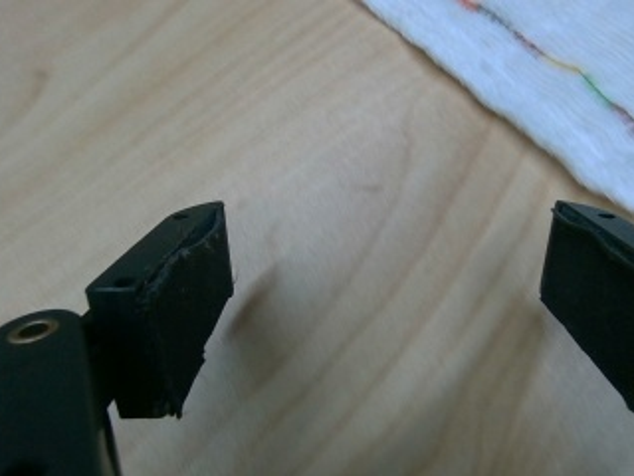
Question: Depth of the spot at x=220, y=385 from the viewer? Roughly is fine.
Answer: 103 mm

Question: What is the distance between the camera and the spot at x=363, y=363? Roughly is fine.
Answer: 101 mm

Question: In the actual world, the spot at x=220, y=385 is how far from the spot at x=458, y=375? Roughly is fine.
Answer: 56 mm

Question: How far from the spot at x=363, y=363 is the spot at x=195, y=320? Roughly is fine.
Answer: 41 mm

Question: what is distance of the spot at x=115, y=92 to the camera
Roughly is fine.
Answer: 141 mm

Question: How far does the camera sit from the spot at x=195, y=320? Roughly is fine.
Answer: 82 mm

